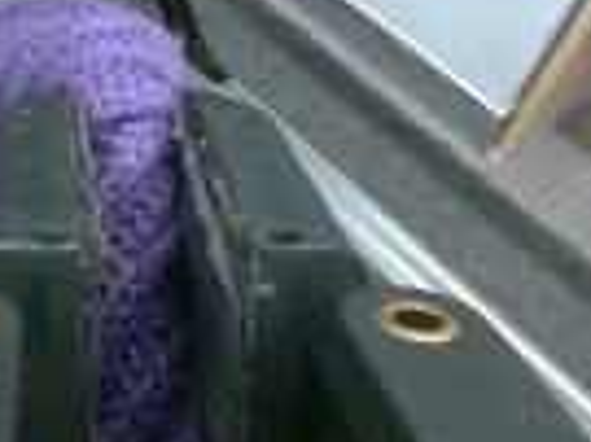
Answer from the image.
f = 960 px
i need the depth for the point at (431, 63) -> 5.3 feet.
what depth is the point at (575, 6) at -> 4.7 feet.
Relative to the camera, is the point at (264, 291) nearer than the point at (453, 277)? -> Yes.
